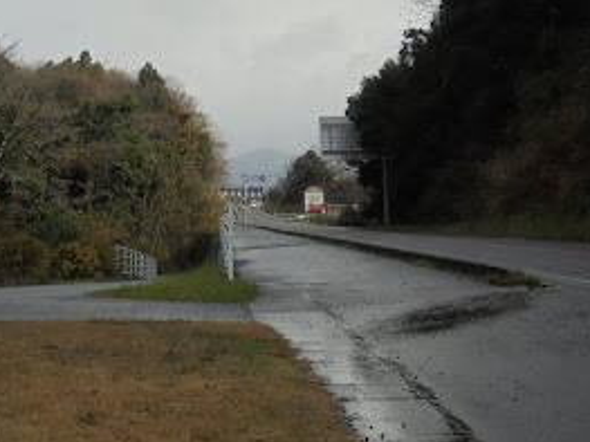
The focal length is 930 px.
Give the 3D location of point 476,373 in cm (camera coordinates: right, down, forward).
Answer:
(180, 152, 970)

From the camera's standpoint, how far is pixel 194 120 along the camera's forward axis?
78588 mm

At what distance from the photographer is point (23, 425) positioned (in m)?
6.13

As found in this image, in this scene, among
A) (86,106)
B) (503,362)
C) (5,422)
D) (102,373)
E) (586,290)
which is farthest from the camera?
(86,106)

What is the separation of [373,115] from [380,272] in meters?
48.2

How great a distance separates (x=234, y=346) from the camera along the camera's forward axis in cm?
1082

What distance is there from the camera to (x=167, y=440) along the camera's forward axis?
235 inches

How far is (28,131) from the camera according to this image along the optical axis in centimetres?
4286

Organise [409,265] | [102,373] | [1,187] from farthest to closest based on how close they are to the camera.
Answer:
[1,187] → [409,265] → [102,373]

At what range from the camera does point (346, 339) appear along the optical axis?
12.5 meters

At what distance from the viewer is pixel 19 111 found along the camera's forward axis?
140 feet

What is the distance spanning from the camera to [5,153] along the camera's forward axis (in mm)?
42230

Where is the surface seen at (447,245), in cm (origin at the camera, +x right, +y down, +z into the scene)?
(507, 80, 3220)

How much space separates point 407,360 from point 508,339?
152cm

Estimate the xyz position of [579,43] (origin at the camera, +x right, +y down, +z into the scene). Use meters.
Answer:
(14.38, -9.07, 48.82)

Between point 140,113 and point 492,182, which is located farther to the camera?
point 140,113

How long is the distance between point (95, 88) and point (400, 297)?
47.8 metres

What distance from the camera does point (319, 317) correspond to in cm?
1509

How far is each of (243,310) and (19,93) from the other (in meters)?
31.7

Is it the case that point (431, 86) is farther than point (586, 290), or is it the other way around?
point (431, 86)

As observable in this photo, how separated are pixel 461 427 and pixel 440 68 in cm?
5481

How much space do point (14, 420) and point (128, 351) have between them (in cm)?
379

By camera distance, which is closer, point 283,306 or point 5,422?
point 5,422
